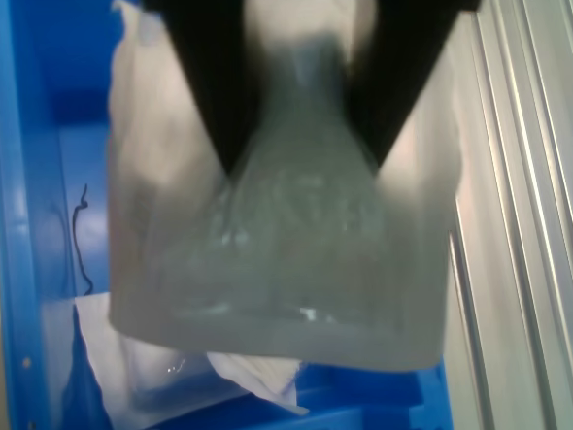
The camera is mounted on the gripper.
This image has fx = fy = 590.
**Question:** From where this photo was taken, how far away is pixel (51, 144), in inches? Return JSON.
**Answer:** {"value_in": 12.0}

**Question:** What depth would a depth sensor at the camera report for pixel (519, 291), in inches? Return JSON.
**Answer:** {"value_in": 15.0}

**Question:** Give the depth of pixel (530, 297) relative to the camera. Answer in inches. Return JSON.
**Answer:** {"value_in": 15.0}

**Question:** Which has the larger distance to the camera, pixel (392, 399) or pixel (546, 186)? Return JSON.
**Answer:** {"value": "pixel (546, 186)"}

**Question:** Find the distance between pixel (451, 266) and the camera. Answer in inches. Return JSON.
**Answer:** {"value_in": 14.9}

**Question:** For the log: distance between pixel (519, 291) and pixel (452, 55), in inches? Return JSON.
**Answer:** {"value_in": 6.7}

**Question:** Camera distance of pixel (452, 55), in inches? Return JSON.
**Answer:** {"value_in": 16.5}

